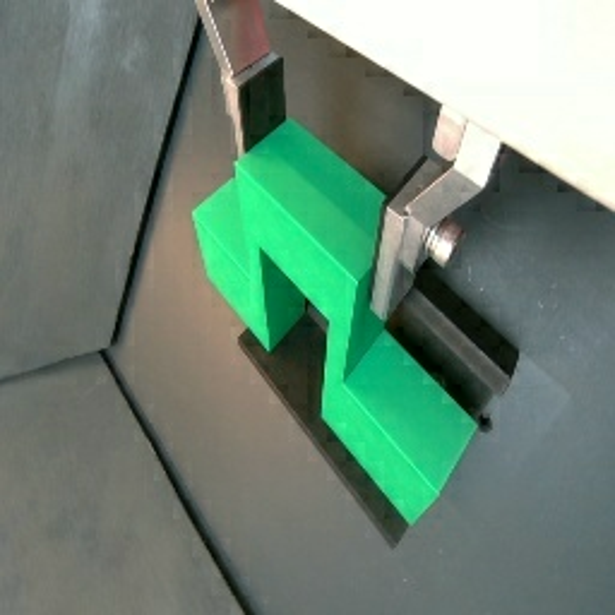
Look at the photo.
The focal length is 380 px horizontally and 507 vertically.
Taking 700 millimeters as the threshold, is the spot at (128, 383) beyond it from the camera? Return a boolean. false
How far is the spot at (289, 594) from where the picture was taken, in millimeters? The distance between the lens and the spot at (289, 594) is 265 millimeters.
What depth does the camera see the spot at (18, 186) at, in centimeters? The spot at (18, 186) lies at roughly 30.2 centimeters from the camera.
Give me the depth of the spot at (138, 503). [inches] Seen from the camera, the spot at (138, 503) lies at a depth of 12.4 inches.
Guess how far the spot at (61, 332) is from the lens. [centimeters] The spot at (61, 332) appears at a camera distance of 35.3 centimeters.
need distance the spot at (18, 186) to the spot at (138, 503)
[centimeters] Going straight from the spot at (18, 186) to the spot at (138, 503) covers 22.0 centimeters.
